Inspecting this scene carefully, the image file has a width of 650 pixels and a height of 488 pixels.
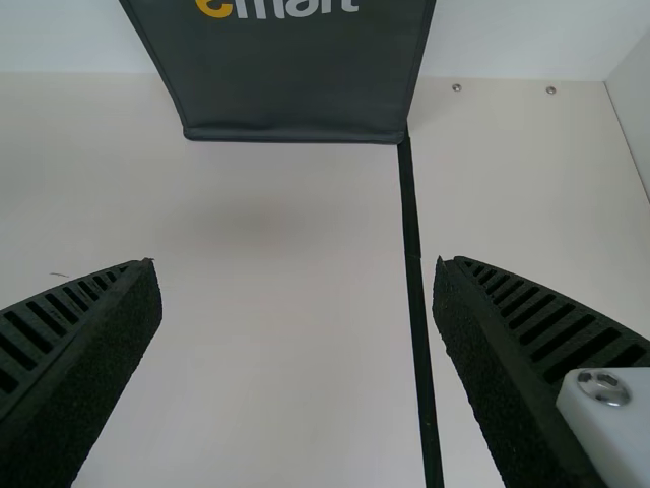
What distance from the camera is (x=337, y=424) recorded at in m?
0.390

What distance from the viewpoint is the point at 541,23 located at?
51.3cm

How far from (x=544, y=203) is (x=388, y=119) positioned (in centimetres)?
22.5

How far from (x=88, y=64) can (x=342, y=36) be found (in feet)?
1.344

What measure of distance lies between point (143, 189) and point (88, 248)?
0.314 feet

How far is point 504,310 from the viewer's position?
0.294ft

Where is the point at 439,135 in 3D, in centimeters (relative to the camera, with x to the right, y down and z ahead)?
(15.5, -14.7, 54.5)

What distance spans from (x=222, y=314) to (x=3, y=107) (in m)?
0.452

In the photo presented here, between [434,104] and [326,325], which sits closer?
[326,325]

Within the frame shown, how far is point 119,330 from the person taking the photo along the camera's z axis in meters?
0.091

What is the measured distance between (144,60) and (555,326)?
0.642 m

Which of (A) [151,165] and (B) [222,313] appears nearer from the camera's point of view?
(B) [222,313]

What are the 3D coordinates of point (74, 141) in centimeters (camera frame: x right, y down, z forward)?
(-33.9, -13.7, 53.3)

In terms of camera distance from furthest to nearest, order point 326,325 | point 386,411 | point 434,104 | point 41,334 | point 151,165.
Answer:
point 434,104 → point 151,165 → point 326,325 → point 386,411 → point 41,334

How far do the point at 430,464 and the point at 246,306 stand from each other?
0.794 ft

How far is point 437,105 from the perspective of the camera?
1.867 feet

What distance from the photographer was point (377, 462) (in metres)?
0.377

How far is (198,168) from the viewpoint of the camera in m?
0.517

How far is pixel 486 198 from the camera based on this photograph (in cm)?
50.3

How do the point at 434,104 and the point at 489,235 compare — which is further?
the point at 434,104

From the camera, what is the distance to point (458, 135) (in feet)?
1.788

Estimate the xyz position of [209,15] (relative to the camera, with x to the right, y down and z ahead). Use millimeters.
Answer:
(-108, -212, 368)

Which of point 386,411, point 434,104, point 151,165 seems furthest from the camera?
point 434,104
